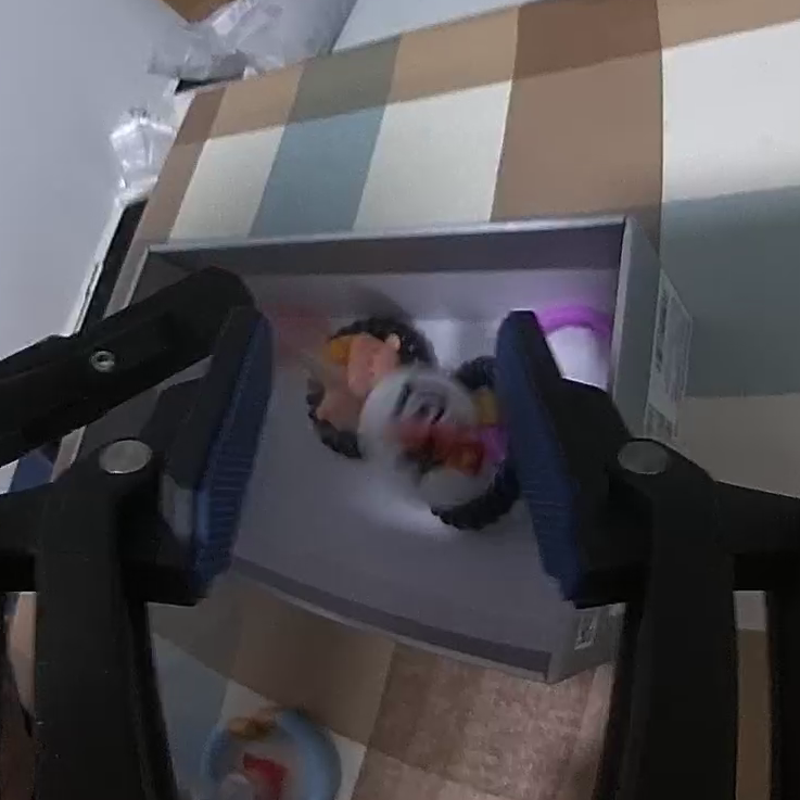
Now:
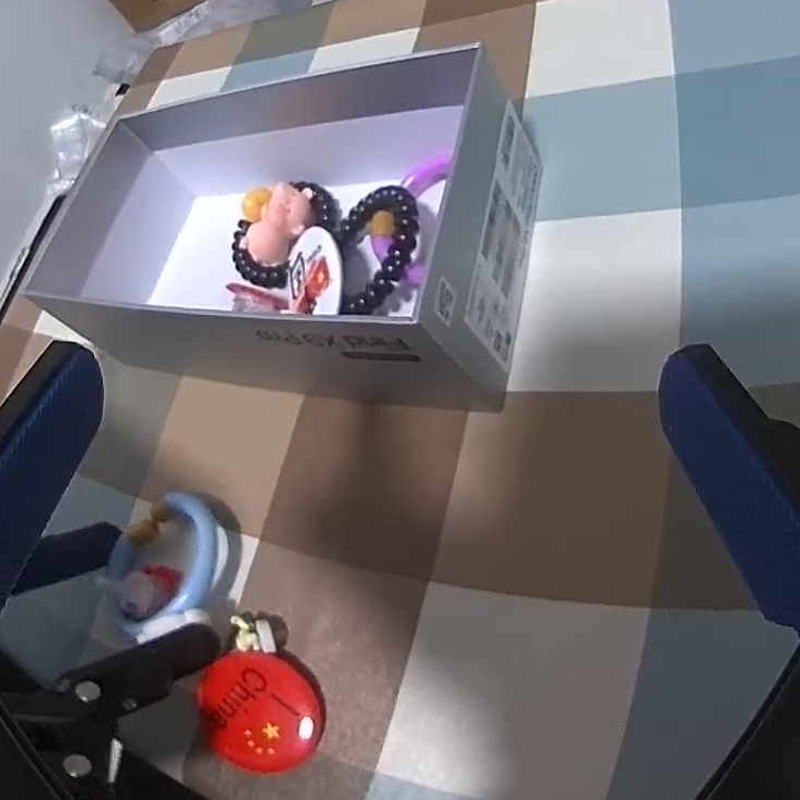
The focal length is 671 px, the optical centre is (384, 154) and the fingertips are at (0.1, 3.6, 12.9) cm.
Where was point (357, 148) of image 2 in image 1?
[461, 291]
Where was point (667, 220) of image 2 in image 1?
out of view
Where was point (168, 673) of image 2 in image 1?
out of view
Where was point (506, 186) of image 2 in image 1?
[660, 395]
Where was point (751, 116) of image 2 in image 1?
out of view
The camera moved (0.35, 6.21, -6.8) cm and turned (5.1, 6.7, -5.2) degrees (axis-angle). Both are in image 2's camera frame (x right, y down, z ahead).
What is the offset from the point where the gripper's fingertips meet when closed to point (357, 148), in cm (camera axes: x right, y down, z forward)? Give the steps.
Match in image 1: (461, 291)
Lens distortion: small
Corrected for the turn = (461, 291) rotated by (-5.1, -6.7, 5.2) degrees = (367, 357)
Parallax in y = 357 - 148 = 209 px
Pixels from centre = 357 - 154 = 203 px
Depth = (focal length * move down - pixels from centre * move ahead) / parallax = (671 * 6.21 - 203 * (-6.8)) / 209 = (4166.91 - (-1380.4)) / 209 = 5547.31 / 209 = 26.5 cm
Right of the camera = (x - centre x) * depth / focal length = (357 - 384) * 26.5 / 671 = -1.1 cm
Down from the camera = (y - centre y) * depth / focal length = (148 - 154) * 26.5 / 671 = -0.2 cm
From the fingertips = (right, down, depth) - fingertips = (-1.1, -0.2, 26.5) - (0.1, 3.6, 12.9) = (-1.2, -3.8, 13.6) cm
Between the fingers? no
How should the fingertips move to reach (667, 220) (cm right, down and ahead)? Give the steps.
Match in image 1: out of view, so can't triangulate
Depth by eye ~ 20.2 cm
Right of the camera ~ 9.1 cm
Down from the camera ~ 2.1 cm
From the fingertips = (right, down, depth) - fingertips = (9.1, 2.1, 20.2) - (0.1, 3.6, 12.9) = (9.0, -1.5, 7.3) cm
Between the fingers? no
